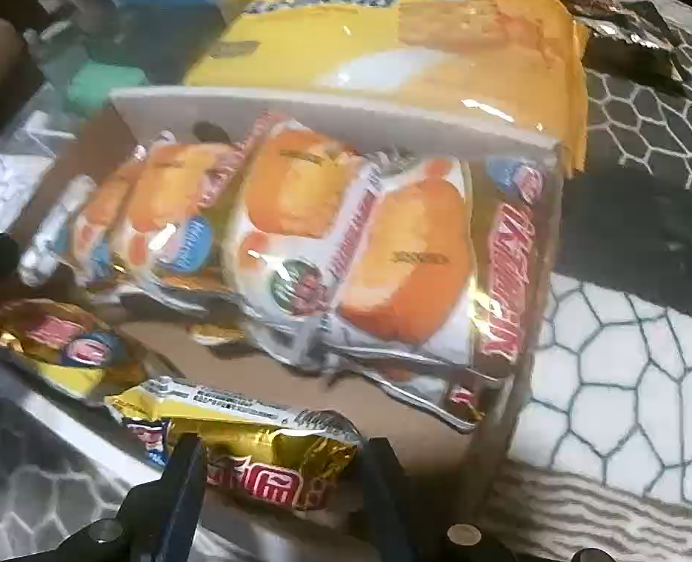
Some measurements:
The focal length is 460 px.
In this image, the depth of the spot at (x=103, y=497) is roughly 183 millimeters.
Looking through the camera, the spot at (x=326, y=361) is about 174 millimeters away.
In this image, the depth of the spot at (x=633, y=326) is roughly 191 millimeters.
